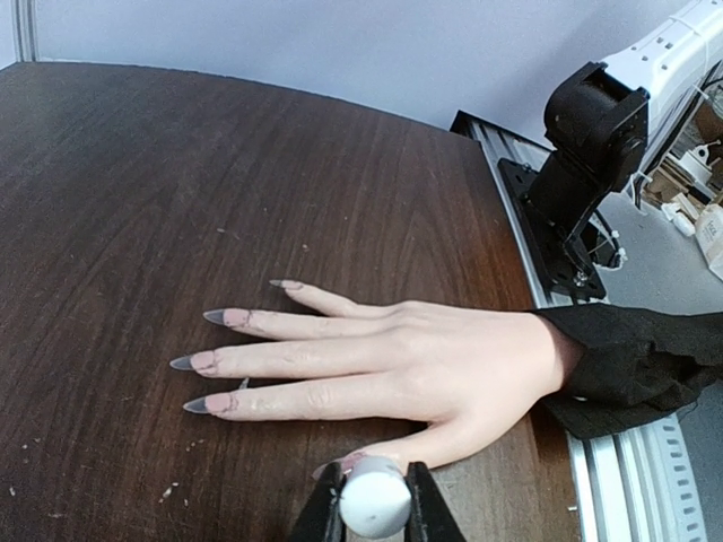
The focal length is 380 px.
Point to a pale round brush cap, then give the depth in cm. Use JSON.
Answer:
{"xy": [374, 497], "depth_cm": 7.1}

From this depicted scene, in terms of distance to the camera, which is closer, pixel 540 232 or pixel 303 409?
pixel 303 409

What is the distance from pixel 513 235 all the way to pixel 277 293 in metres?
0.215

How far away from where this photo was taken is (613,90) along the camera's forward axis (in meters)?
0.238

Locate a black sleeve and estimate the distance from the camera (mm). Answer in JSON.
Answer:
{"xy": [644, 361], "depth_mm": 197}

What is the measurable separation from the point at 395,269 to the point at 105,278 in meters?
0.179

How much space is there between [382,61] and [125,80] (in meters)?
0.317

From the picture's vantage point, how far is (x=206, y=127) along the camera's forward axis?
0.305 meters

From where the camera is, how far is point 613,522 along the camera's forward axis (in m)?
0.159

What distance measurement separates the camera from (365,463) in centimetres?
8.5

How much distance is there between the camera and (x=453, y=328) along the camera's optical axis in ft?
0.603

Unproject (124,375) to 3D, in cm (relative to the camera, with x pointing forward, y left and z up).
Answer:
(14.9, 11.6, -4.3)

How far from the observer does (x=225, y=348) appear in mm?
153

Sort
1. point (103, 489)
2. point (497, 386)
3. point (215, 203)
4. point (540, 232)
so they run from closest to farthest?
point (103, 489) → point (497, 386) → point (215, 203) → point (540, 232)

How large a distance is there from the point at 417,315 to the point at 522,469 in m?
0.101

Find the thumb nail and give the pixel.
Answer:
(354, 459)

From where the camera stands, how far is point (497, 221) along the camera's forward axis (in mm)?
326

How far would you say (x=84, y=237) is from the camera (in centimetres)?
19.0

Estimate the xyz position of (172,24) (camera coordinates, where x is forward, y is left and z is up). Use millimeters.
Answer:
(379, 266, 345)

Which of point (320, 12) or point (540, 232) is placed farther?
point (320, 12)
